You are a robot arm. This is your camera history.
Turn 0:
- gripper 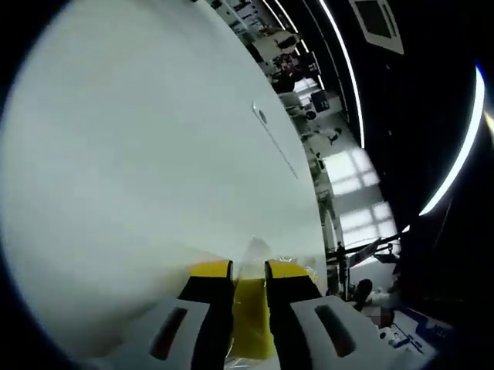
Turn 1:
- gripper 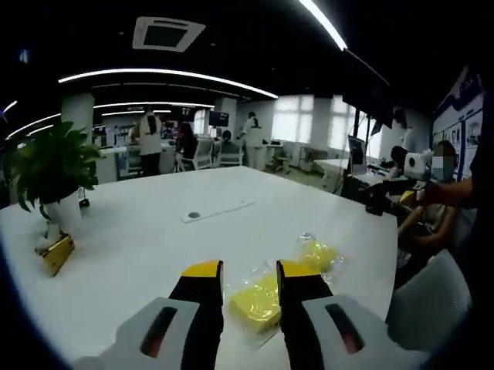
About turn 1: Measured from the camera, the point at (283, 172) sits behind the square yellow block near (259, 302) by 4.5m.
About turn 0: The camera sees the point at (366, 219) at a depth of 3.7m.
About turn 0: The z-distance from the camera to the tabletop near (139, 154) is 0.1m.
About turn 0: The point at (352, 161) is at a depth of 4.6m.
